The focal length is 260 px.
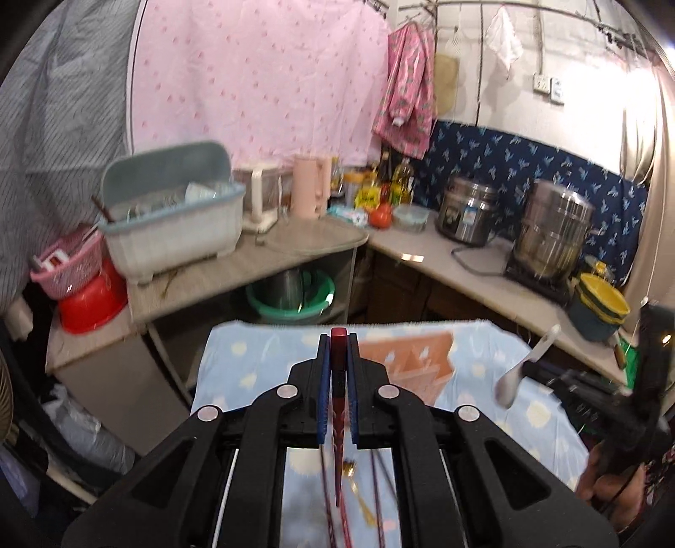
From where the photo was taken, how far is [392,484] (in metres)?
0.28

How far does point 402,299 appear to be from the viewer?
105.4 centimetres

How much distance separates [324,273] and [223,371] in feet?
2.32

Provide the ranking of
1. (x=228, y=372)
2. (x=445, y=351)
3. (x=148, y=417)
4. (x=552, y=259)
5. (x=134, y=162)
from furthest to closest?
(x=552, y=259) > (x=148, y=417) > (x=134, y=162) > (x=228, y=372) > (x=445, y=351)

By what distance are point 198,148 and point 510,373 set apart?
0.83 m

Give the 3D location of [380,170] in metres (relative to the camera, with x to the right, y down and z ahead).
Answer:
(0.211, -0.521, 1.219)

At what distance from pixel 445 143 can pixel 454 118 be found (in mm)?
188

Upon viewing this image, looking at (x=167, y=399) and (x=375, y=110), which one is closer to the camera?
(x=167, y=399)

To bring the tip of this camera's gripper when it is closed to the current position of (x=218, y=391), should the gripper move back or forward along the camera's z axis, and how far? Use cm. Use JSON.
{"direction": "forward", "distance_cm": 25.3}

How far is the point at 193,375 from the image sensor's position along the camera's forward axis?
70.3cm

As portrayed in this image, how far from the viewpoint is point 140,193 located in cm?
58.7

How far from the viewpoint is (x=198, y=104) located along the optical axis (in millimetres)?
599

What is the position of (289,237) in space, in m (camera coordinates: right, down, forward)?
(-0.158, -0.116, 0.824)

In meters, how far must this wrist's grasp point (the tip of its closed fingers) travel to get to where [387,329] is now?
0.47

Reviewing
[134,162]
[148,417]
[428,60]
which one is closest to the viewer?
[134,162]

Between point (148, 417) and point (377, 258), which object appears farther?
point (377, 258)

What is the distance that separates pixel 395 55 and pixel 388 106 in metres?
0.34

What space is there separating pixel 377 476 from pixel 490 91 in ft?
5.08

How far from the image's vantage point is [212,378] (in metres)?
0.41

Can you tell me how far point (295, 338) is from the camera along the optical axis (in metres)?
0.51

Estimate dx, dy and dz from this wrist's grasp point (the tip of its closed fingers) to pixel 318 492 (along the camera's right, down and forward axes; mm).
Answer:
(-27, 270, 135)

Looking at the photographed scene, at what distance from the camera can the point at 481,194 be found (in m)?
0.87

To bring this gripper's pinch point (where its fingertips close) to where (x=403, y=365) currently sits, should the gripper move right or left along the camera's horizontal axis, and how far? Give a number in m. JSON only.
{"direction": "right", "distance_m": 0.104}

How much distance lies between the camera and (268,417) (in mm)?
61

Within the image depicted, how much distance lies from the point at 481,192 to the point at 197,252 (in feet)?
3.28

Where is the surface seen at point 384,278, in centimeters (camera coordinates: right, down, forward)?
(19.5, 1.7, 109.3)

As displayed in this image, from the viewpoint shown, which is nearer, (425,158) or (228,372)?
(228,372)
